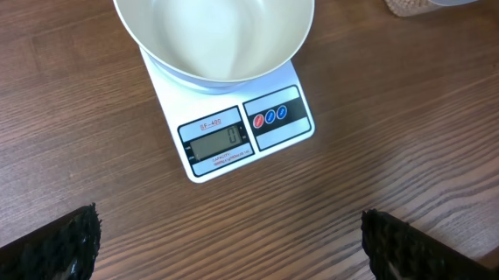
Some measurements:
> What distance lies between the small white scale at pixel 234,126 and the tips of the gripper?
around 8.1 inches
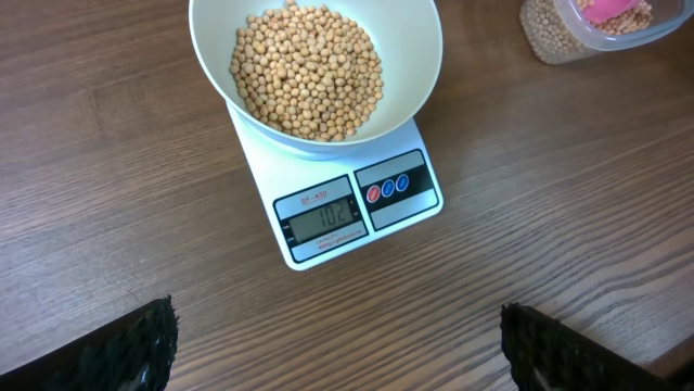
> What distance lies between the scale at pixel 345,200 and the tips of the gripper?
around 8.1 inches
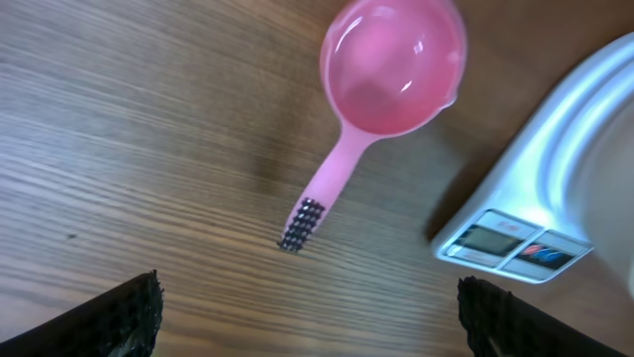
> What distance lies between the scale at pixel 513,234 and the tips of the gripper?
around 9.2 inches
